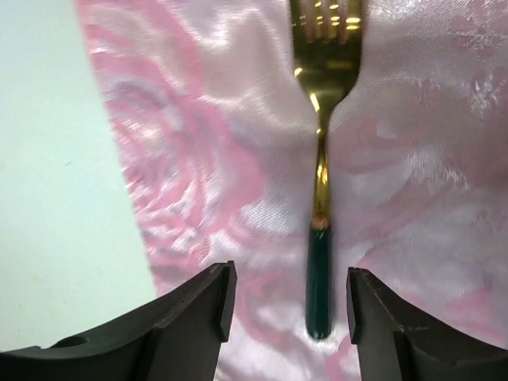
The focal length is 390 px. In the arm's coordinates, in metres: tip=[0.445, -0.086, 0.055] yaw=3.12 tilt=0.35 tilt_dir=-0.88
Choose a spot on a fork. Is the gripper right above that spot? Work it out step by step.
Fork: at (326, 31)
Where the gripper would land: (307, 228)
Offset right in the image ≈ 0.006 m
Offset up in the image ≈ 0.081 m
Image right, in the arm's axes = (cos(yaw), sin(yaw)) = (cos(3.12), sin(3.12)) = (-1.000, 0.022)
Image up, in the arm's axes = (-sin(yaw), cos(yaw)) = (-0.022, -1.000)
Move = offset right × image right + offset up × image up = 0.006 × (-1.000, 0.022) + 0.081 × (-0.022, -1.000) = (-0.008, -0.081) m
Goal = tip + move = (0.445, -0.086) + (-0.008, -0.081) = (0.437, -0.167) m
Length of the move = √((-0.008)² + (-0.081)²) = 0.081 m
Lined up (within 0.02 m)? 0.081 ≥ 0.02, so no
